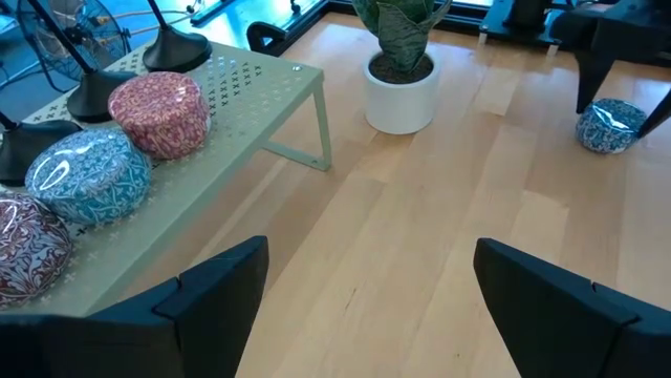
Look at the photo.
To grasp the pink tin, the gripper must open about 5.6 cm.
The pink tin sits 22.8 cm from the camera.
